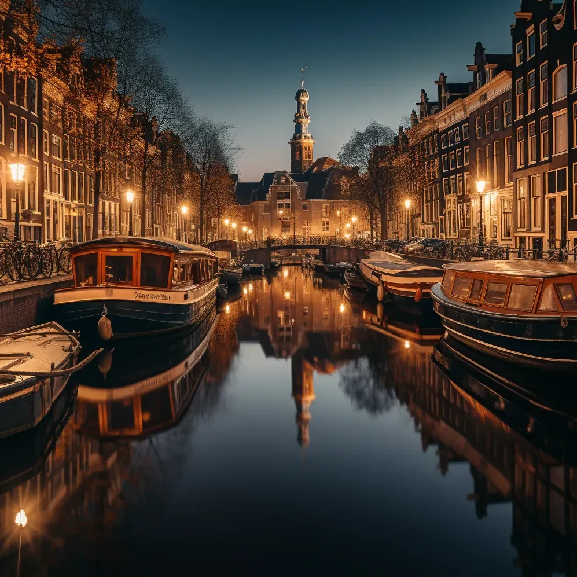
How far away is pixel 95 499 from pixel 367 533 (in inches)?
126

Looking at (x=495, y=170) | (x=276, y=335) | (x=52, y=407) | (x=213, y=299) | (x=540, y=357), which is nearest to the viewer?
(x=52, y=407)

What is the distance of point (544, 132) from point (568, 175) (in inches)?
178

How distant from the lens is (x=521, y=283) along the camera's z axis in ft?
49.0

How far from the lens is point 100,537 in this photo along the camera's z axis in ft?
20.9

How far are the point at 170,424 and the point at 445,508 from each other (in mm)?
5213

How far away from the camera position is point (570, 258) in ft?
82.3

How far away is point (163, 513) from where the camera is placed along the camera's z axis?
704cm

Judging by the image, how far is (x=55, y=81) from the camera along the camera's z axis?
109ft

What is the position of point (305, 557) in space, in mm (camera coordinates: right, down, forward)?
(159, 2546, 5979)

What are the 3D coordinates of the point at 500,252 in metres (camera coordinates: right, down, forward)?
(9.76, -1.68, 29.10)

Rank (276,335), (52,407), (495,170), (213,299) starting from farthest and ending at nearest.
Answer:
(495,170) → (213,299) → (276,335) → (52,407)

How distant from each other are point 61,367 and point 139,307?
24.0 ft

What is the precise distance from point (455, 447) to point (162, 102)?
30.7 m

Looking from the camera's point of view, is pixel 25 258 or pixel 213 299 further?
pixel 213 299

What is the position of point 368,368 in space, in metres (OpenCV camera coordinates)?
(2.06, 2.05, 16.21)

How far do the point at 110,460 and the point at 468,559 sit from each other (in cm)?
504

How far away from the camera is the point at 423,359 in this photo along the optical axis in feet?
56.3

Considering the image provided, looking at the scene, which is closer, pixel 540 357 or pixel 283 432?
pixel 283 432

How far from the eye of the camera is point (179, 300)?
65.4ft

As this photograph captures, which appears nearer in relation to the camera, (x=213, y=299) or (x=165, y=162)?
(x=213, y=299)

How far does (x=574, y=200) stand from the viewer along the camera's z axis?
1195 inches

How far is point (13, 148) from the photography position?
3071cm
